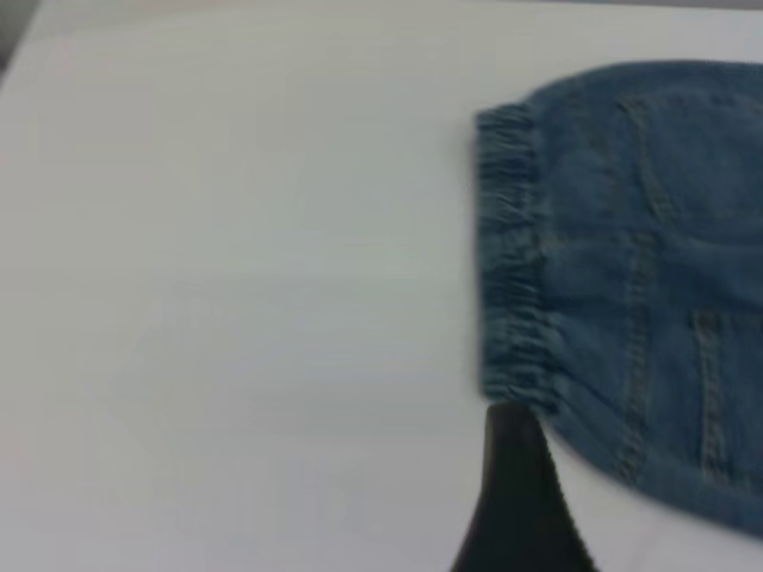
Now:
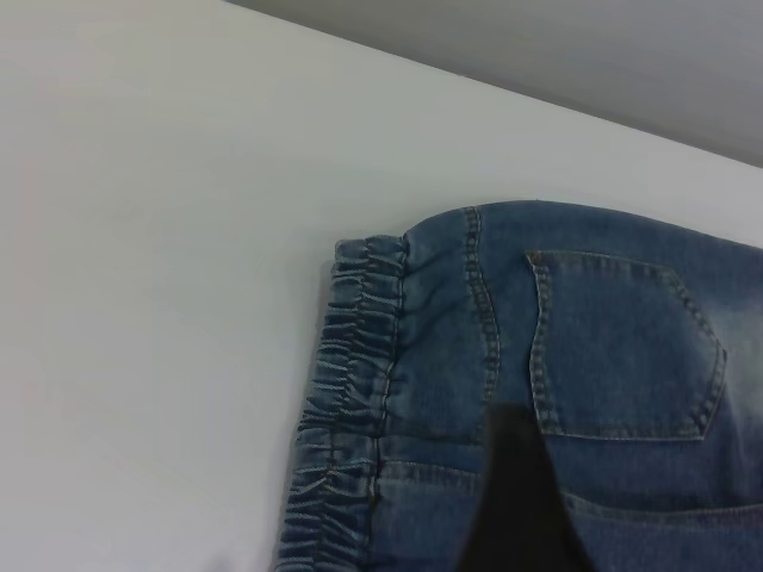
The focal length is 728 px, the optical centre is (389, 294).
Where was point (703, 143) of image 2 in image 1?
[759, 10]
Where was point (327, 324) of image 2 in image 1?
[478, 169]
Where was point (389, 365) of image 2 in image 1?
[531, 187]
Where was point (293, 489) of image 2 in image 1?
[481, 270]
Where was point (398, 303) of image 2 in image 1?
[528, 147]
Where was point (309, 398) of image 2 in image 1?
[478, 217]
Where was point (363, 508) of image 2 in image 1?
[532, 271]
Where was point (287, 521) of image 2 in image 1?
[482, 289]
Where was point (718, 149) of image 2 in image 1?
out of view
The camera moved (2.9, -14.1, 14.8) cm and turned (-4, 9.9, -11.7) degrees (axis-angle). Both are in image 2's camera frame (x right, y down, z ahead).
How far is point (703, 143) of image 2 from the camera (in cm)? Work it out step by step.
Match in image 1: (759, 10)
Lens distortion: small
Without the rotation = (759, 10) rotated by (4, -9.9, 11.7) degrees = (671, 39)
Shift in y = 39 - 143 = -104 px
Pixels from centre = 39 - 294 = -255 px
Depth = (focal length * move down - pixels from centre * move ahead) / shift = (728 * (-14.1) - (-255) * 14.8) / (-104) = (-10264.8 - (-3774)) / (-104) = -6490.8 / (-104) = 62.4 cm
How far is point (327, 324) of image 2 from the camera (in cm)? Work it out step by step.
Match in image 1: (478, 169)
Lens distortion: small
Without the rotation = (478, 169) rotated by (4, -9.9, 11.7) degrees = (382, 126)
Shift in y = 126 - 324 = -198 px
Pixels from centre = 126 - 294 = -168 px
Depth = (focal length * move down - pixels from centre * move ahead) / shift = (728 * (-14.1) - (-168) * 14.8) / (-198) = (-10264.8 - (-2486.4)) / (-198) = -7778.4 / (-198) = 39.3 cm
